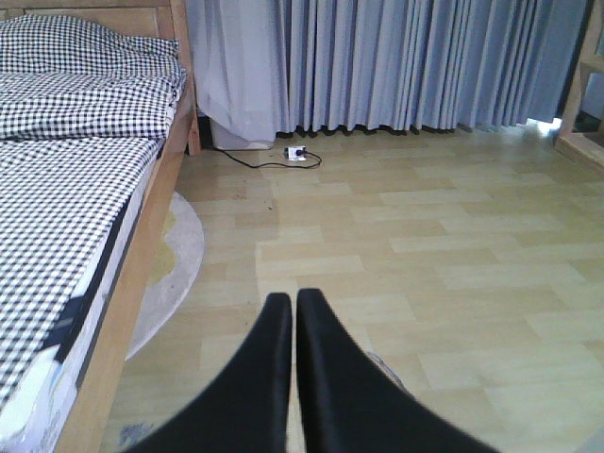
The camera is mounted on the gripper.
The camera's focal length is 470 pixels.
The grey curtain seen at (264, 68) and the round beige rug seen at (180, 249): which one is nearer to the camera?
The round beige rug.
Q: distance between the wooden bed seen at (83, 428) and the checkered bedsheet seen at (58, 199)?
53.6 centimetres.
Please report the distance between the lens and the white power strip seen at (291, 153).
237.1 centimetres.
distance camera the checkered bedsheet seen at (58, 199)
108.2 centimetres.
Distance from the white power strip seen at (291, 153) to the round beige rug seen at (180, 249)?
86.5 centimetres.
